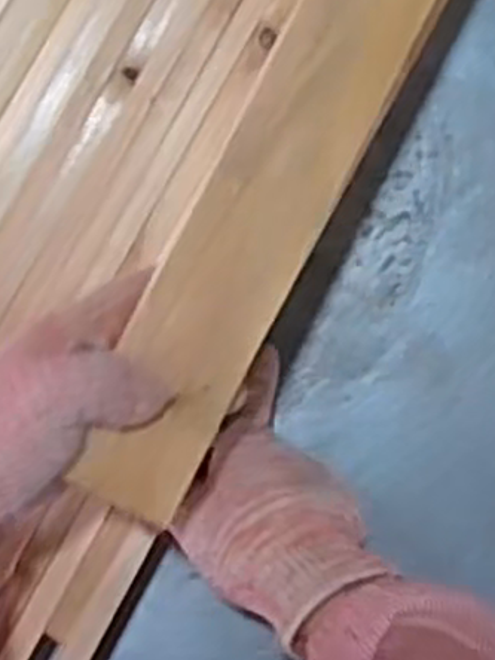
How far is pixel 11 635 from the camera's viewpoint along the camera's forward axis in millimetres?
581

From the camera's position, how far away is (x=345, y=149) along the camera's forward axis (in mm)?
504

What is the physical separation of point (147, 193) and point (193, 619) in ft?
0.823

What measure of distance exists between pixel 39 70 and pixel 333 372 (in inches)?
9.78

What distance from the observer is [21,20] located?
1.932ft

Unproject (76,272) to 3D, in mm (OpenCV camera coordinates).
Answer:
(-95, -32, 585)

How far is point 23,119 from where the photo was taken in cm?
58.9

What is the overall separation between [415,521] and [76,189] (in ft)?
0.916

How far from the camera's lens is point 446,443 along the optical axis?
2.103ft

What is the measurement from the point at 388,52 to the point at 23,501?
269 millimetres

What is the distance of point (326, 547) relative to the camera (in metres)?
0.530

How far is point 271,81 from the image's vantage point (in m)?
0.486

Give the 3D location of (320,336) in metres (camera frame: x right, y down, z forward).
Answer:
(0.044, 0.003, 0.639)

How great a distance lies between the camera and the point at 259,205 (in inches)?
19.41

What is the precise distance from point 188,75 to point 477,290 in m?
0.219

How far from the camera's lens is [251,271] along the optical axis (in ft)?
1.621

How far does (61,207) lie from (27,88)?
7.2 cm

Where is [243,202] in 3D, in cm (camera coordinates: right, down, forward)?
(-0.2, -6.0, 49.0)
